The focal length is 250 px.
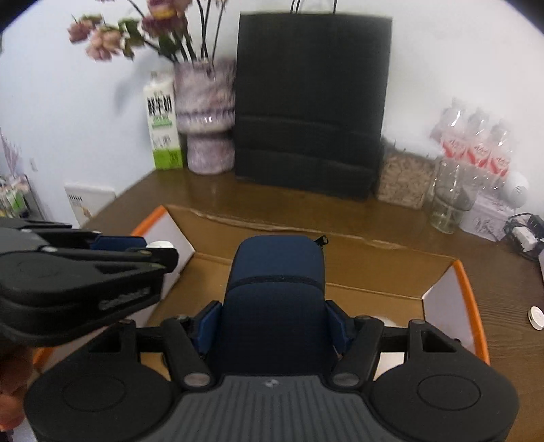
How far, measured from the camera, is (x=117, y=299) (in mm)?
83

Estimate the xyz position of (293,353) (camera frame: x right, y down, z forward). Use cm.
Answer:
(0.9, 4.6, 10.1)

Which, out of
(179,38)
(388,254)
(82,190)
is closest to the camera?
(388,254)

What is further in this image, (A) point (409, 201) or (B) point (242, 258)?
(A) point (409, 201)

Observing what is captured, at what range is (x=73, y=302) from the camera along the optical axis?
0.064 metres

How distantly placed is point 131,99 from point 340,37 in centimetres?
58.1

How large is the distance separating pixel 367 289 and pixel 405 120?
367mm

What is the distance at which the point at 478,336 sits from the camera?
142mm

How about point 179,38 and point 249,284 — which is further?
point 179,38

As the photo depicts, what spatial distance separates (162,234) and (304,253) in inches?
7.09

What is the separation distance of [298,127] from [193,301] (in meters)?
0.317

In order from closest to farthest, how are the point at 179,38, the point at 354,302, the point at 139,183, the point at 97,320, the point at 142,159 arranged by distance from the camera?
the point at 97,320, the point at 354,302, the point at 179,38, the point at 139,183, the point at 142,159

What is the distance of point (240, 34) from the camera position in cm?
31.4

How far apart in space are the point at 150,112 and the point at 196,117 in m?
0.140

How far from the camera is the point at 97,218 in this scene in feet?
1.270

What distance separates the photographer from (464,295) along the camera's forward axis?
0.181m

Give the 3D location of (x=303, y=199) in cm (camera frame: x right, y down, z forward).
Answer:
(5.3, -8.0, 43.4)

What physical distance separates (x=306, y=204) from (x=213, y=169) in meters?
0.213

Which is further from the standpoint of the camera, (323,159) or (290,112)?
(323,159)

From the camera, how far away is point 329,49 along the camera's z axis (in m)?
0.294

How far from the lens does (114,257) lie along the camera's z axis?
3.96 inches

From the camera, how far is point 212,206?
410 mm

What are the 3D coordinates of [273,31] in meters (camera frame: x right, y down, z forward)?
(0.001, -0.345, 0.299)
